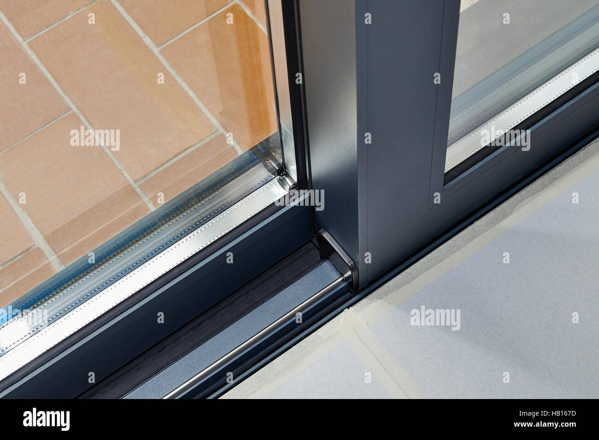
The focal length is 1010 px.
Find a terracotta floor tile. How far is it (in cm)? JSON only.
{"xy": [190, 169], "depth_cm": 154.5}
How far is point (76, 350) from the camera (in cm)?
158.5
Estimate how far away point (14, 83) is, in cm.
131.1
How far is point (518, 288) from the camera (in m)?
1.736
